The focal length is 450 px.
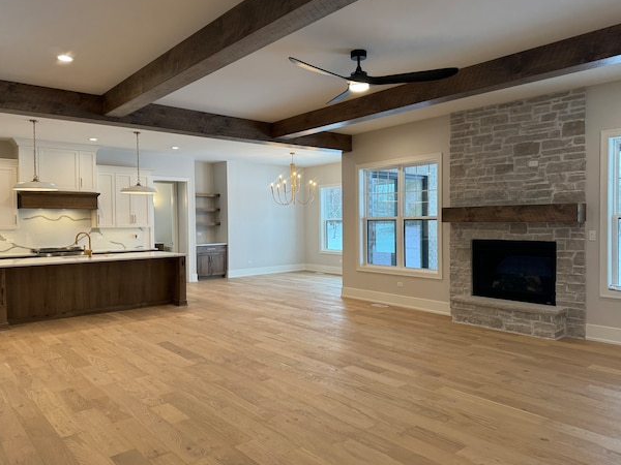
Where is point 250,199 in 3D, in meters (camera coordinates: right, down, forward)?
(-1.49, -0.82, 11.33)

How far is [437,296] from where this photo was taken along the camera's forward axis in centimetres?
661

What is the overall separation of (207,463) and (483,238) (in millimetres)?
4670

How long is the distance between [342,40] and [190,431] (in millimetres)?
3181

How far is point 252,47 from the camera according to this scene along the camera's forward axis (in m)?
3.27

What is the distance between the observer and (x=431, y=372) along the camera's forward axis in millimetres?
4050

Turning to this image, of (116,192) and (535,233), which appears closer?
(535,233)

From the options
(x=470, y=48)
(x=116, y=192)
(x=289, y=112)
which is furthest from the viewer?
(x=116, y=192)

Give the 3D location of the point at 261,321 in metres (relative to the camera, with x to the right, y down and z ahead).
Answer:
(-0.67, 1.21, 6.10)

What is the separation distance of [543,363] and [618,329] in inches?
52.6

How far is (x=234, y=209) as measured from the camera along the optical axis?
36.2 ft

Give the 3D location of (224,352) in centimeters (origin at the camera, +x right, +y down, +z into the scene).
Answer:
(-90, 125, 468)

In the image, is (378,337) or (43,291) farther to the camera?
(43,291)

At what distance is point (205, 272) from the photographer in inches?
419

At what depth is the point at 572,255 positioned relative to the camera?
5255mm

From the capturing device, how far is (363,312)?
665cm

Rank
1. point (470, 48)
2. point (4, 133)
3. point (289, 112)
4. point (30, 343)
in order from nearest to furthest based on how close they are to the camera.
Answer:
point (470, 48)
point (30, 343)
point (289, 112)
point (4, 133)

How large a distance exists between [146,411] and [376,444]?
166cm

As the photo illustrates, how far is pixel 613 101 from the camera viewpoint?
4.97m

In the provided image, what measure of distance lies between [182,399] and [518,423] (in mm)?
2421

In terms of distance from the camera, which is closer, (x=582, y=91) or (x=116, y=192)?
(x=582, y=91)

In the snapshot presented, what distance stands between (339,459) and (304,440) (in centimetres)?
30

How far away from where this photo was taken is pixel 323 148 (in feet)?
24.8
